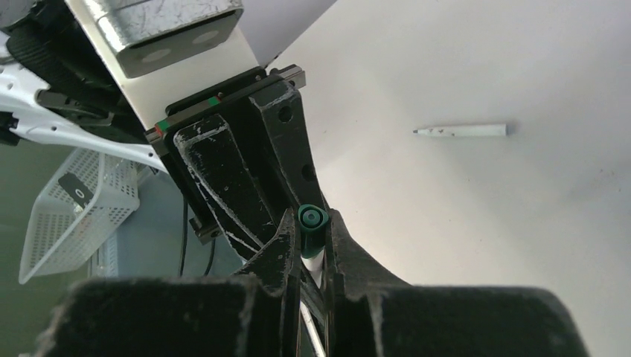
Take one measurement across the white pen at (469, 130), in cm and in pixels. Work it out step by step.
Physical span ≈ 10.1 cm
Edges: (414, 133), (506, 129)
Span in pixels = √((506 − 414)² + (133 − 129)²) = 92 px
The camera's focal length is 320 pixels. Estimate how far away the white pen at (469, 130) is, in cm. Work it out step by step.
Distance = focal length × physical span / span in pixels = 320 × 10.1 / 92 = 35.1 cm
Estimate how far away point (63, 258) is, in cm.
69.1
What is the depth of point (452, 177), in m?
0.365
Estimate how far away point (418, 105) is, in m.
0.417
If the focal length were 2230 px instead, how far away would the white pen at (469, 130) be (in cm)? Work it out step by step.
Distance = focal length × physical span / span in pixels = 2230 × 10.1 / 92 = 244.8 cm
